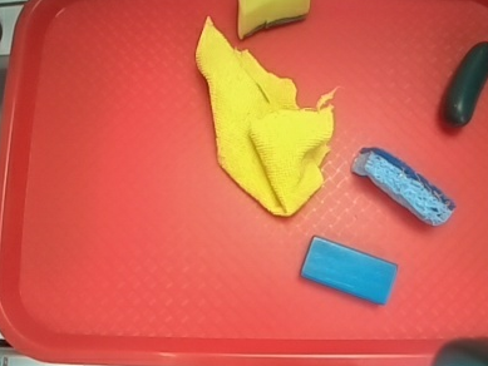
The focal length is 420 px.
Prompt: Hauling the blue block at column 346, row 270 over to the plastic pickle at column 468, row 83, which side of the blue block at column 346, row 270 is the leading side, left or right?
A) right
B) left
Response: A)

Prompt: Scanning the picture left to right like English text, which would you reach first, the plastic pickle at column 468, row 83 or the blue block at column 346, row 270?
A) the blue block
B) the plastic pickle
Response: A)

Prompt: To hold on to the blue sponge at column 403, row 187 with a single half-width crop, which side should I cut away, right or left?
A) left
B) right
Response: A)

